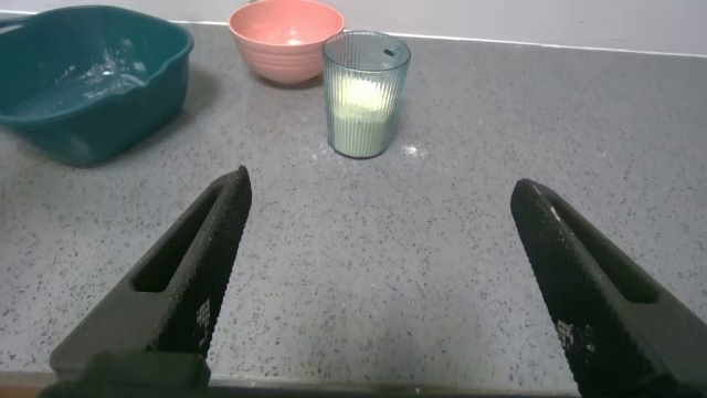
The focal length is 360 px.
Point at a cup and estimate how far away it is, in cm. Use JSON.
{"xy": [365, 94], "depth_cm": 32.9}
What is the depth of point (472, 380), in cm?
24.7
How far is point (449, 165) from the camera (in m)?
0.40
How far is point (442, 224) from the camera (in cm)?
33.9
